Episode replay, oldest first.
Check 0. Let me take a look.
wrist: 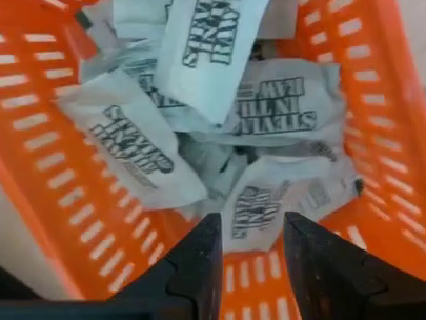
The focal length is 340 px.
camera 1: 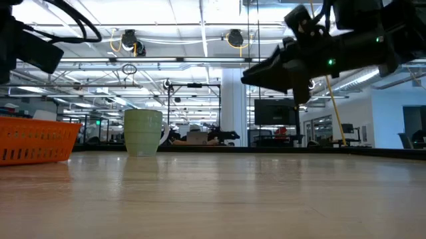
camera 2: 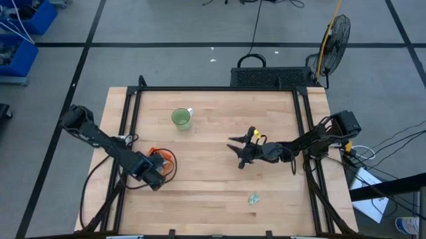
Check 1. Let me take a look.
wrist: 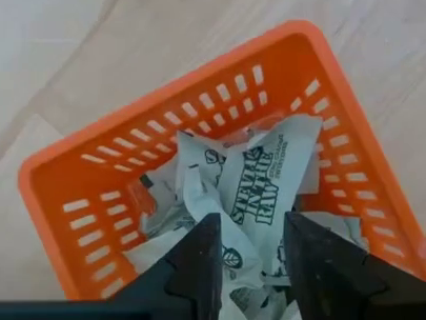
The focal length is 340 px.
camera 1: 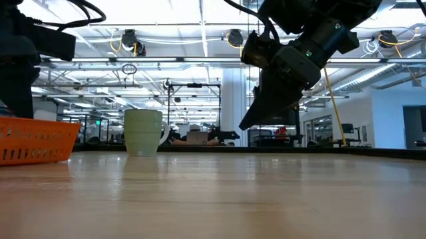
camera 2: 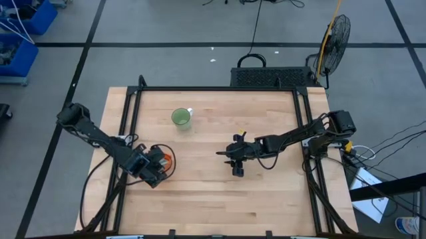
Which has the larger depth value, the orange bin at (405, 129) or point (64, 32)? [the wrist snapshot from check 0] point (64, 32)
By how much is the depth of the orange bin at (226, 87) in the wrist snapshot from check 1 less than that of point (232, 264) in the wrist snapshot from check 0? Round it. 4 centimetres
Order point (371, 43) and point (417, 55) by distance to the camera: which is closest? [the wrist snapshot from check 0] point (371, 43)
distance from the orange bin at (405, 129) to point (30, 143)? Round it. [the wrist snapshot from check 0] 11 centimetres
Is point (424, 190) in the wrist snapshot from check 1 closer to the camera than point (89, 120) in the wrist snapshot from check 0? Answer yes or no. no
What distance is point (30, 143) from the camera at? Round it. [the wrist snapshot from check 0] 11 centimetres
